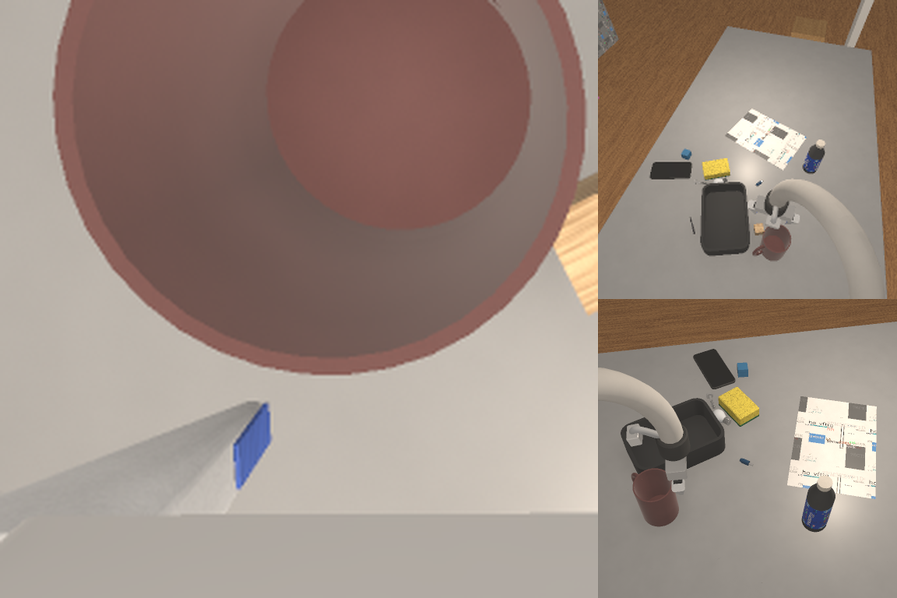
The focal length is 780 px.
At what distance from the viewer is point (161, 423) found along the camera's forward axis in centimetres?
27.5

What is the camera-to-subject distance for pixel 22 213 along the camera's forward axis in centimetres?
26.5

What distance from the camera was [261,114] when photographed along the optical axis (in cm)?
22.8

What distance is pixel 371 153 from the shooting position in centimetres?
23.0
